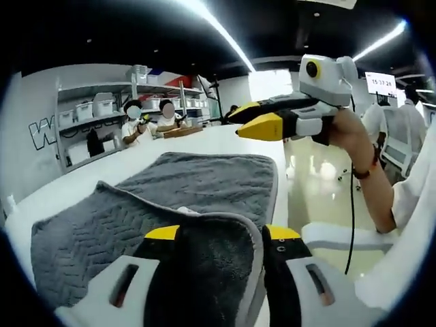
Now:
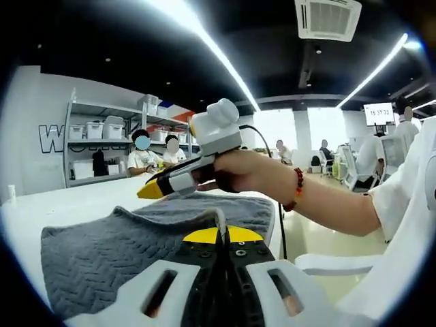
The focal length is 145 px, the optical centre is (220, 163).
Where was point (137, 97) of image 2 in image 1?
[125, 70]
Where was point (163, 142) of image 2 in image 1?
[157, 109]
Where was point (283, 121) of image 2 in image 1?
[279, 82]
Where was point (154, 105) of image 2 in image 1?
[143, 74]
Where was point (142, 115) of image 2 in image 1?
[132, 86]
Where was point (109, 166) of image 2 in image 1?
[104, 143]
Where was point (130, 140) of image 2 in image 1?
[122, 113]
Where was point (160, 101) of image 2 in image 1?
[149, 69]
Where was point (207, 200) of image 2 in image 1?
[199, 161]
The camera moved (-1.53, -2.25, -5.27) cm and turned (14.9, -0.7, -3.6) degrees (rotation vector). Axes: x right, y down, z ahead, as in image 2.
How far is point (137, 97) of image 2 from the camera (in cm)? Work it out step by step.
In image 1: (125, 70)
Lens distortion: too large to triangulate
Depth: about 281.9 cm
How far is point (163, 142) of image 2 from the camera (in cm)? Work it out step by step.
In image 1: (157, 109)
Lens distortion: too large to triangulate
Depth: about 289.5 cm
